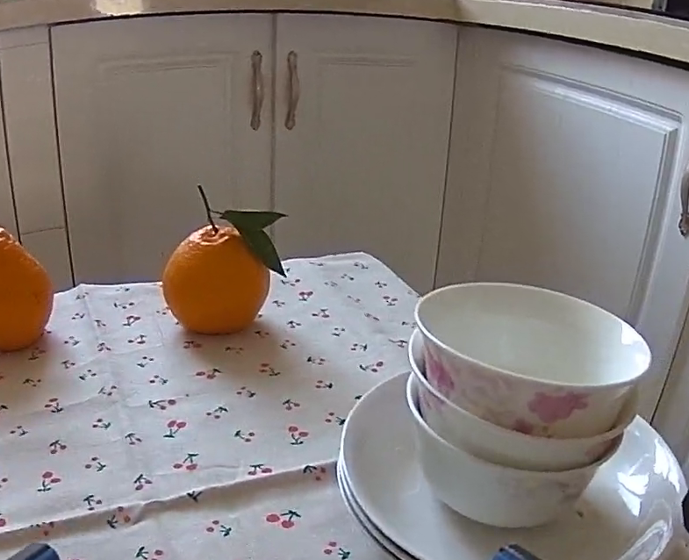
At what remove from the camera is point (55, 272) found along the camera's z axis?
1.09m

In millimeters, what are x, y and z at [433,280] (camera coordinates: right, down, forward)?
(198, -2, 1459)

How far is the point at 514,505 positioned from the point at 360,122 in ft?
3.41

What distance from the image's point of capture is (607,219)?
37.62 inches

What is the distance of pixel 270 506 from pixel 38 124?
0.89 meters

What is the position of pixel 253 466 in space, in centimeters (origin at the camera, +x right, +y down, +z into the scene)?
(-5.1, 10.5, 35.7)

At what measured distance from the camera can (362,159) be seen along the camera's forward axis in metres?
1.26

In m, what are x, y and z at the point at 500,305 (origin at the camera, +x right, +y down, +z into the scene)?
(0.081, 0.011, 0.333)

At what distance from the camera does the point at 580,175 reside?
99.9cm

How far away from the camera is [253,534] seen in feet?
1.01

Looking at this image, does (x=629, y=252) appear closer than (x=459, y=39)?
Yes

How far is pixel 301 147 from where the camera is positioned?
1.20 metres

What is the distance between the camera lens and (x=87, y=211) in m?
1.08

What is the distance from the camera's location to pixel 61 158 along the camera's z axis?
102.2 centimetres

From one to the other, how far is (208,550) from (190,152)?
925 millimetres

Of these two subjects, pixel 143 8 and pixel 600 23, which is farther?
pixel 143 8

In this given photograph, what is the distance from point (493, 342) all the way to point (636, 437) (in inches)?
4.16

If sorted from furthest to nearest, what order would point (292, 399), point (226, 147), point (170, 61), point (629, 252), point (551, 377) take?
point (226, 147), point (170, 61), point (629, 252), point (292, 399), point (551, 377)

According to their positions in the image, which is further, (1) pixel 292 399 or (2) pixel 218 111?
(2) pixel 218 111

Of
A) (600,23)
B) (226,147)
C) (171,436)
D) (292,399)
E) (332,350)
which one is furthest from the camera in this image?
(226,147)

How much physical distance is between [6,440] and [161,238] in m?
0.83

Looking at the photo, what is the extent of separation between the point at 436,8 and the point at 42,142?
0.74 m

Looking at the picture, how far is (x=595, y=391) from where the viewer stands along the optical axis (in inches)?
9.49
